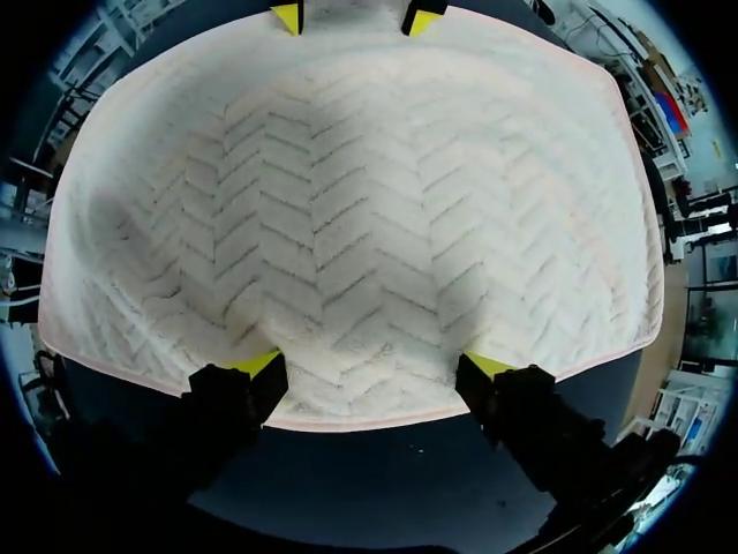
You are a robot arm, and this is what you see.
Is the spot at <359, 261> at less than 56 mm from the camera? Format: JSON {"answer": false}
please estimate depth for the spot at <554, 344>
In millimetres, please. Format: JSON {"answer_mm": 107}
The spot at <494, 211> is how far from the camera, in millimetres? Format: JSON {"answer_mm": 114}
Please report the distance between the lens and the spot at <321, 461>. In millimetres, please. Format: JSON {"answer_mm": 100}
